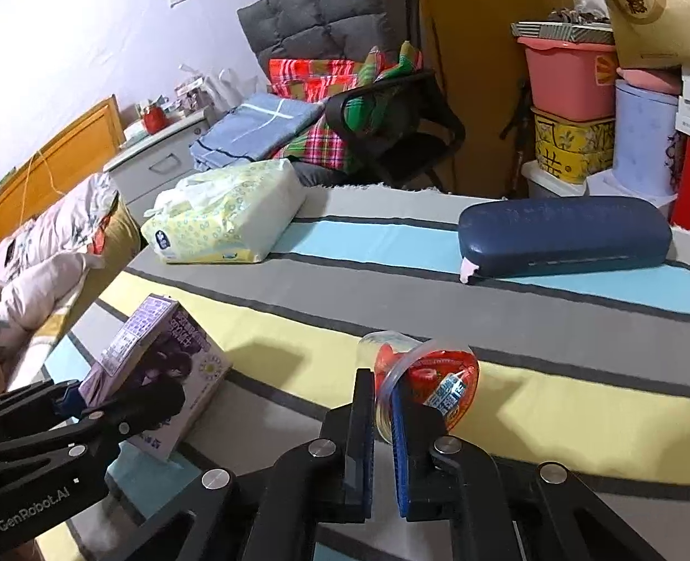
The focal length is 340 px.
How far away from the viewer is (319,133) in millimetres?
525

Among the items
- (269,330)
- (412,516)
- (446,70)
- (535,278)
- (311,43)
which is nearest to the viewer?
(412,516)

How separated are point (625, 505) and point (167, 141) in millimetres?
1187

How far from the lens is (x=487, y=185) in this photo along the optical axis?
35.31 inches

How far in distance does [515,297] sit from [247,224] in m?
0.197

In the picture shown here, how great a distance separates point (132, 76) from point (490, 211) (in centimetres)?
155.1

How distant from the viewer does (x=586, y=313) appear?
0.485 feet

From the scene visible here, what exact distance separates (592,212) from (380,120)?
0.460 m

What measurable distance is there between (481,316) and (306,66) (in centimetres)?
72.7

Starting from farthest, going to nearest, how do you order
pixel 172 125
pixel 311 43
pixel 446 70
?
1. pixel 172 125
2. pixel 446 70
3. pixel 311 43

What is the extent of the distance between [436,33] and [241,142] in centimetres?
50.1

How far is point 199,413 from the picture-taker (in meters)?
0.160

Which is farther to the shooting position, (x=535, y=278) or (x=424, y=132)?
(x=424, y=132)

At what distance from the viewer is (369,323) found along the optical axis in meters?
0.187

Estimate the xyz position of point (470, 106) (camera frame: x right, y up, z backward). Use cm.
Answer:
(30.5, 44.4, -74.1)

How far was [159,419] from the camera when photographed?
129mm

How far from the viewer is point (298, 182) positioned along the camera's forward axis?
313mm

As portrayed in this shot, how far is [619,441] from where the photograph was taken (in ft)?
0.313

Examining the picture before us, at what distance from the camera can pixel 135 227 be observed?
0.981m

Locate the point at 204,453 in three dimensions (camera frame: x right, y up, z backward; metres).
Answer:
(-0.074, -0.086, -0.148)

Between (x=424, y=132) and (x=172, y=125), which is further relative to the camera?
(x=172, y=125)

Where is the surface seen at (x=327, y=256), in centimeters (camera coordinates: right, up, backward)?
(-1.3, 1.8, -24.6)

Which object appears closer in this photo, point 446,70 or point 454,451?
point 454,451
